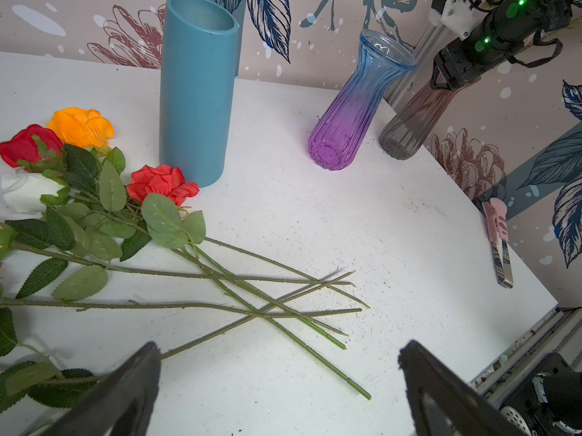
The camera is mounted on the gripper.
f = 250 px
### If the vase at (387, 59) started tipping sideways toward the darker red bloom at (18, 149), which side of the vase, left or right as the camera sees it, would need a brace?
Left.

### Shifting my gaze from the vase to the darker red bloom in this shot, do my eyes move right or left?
Left.

